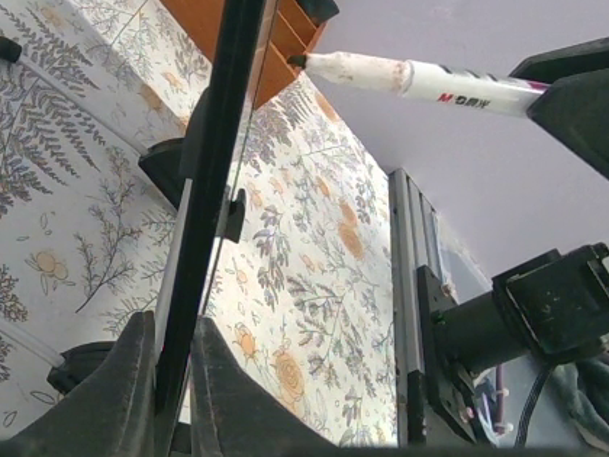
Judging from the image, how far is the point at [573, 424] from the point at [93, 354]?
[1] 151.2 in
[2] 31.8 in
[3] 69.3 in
2
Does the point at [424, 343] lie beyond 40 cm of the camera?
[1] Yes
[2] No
1
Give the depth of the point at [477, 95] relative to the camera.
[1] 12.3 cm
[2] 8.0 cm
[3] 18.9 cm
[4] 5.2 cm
3
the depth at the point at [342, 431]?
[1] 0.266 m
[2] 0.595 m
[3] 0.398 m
3
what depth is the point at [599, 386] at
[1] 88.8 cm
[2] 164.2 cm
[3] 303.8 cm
1
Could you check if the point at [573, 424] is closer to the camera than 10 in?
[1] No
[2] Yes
1
